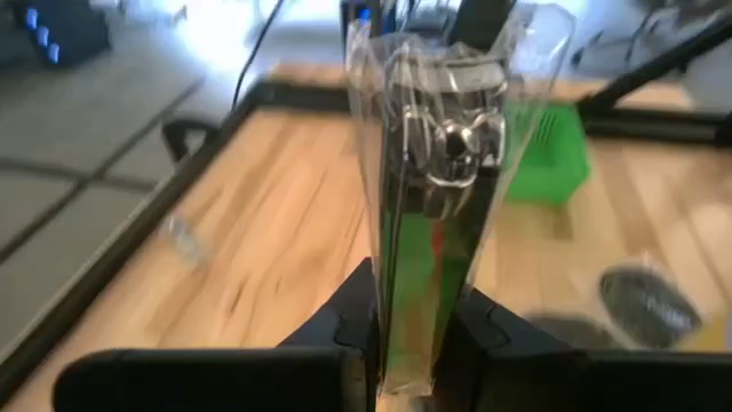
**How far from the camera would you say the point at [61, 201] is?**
1831 millimetres

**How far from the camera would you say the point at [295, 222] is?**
453 millimetres

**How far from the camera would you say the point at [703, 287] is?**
364 millimetres

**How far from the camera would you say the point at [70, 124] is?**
2352 millimetres

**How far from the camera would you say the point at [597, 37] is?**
2780 millimetres

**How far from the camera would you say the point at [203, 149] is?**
548 millimetres

